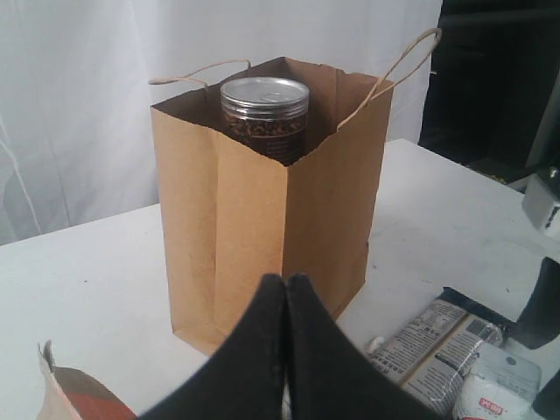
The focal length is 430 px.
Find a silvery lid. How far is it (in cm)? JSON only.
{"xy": [264, 115], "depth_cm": 33.5}
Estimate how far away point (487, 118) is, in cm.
249.4
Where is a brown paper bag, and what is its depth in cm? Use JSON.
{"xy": [262, 210], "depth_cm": 31.3}
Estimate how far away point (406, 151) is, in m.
0.951
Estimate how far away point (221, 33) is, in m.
0.739
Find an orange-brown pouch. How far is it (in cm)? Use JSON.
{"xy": [75, 397], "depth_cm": 23.5}
